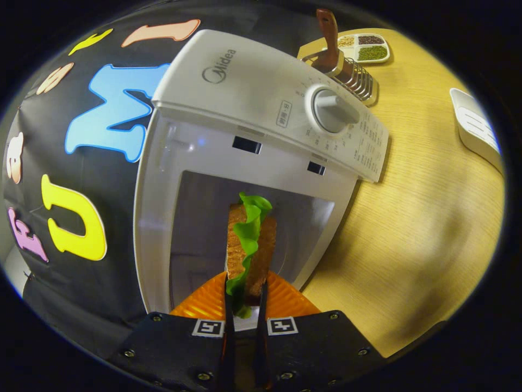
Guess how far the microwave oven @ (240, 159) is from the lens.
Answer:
4.8 in.
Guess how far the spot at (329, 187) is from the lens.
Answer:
7.1 in.
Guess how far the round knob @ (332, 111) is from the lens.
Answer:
4.0 in.
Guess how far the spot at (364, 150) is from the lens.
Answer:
5.6 in.
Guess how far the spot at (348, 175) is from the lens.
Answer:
7.3 in.
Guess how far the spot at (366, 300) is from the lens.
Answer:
6.2 in.
